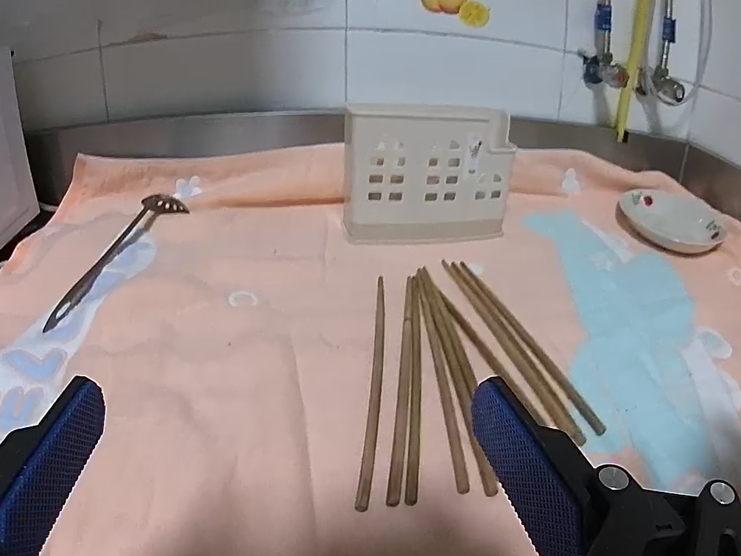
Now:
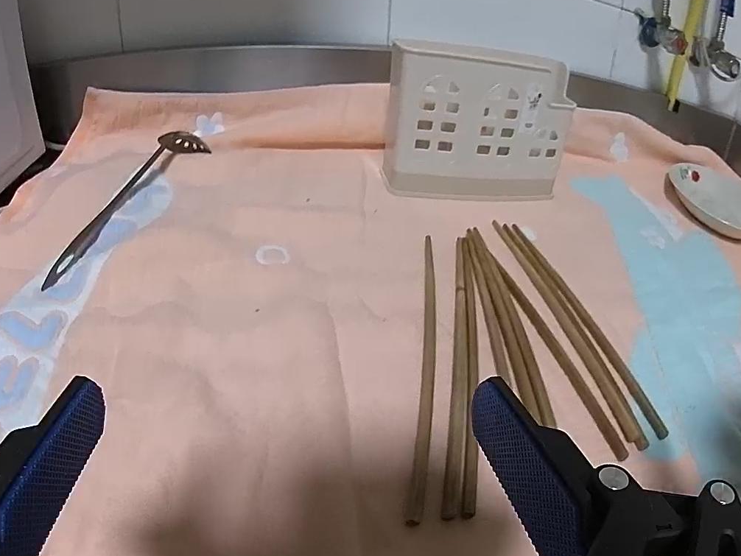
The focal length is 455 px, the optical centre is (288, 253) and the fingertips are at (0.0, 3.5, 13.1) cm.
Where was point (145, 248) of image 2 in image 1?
[133, 296]
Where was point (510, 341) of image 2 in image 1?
[451, 361]
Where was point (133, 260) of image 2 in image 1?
[123, 305]
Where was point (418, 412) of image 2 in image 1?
[366, 422]
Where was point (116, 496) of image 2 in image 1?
[109, 498]
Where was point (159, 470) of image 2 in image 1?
[146, 475]
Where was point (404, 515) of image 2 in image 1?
[353, 503]
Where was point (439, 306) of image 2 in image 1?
[388, 335]
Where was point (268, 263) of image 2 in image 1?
[239, 305]
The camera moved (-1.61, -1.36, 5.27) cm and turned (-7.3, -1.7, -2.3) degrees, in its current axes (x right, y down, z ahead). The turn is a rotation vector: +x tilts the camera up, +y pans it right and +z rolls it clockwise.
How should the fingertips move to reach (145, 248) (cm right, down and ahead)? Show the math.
Same point in image 1: (133, 296)
Lens distortion: too large to triangulate
Estimated depth ~ 32.9 cm
Right of the camera ~ -10.7 cm
Down from the camera ~ -0.4 cm
Offset = (right, down, depth) - fingertips = (-10.7, -0.4, 32.9) - (0.0, 3.5, 13.1) = (-10.7, -3.9, 19.8) cm
Between the fingers? no
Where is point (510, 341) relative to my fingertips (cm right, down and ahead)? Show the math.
Same point in image 1: (451, 361)
Lens distortion: too large to triangulate
Estimated depth ~ 26.7 cm
Right of the camera ~ 14.5 cm
Down from the camera ~ 5.7 cm
Offset = (right, down, depth) - fingertips = (14.5, 5.7, 26.7) - (0.0, 3.5, 13.1) = (14.5, 2.2, 13.6) cm
Between the fingers? no
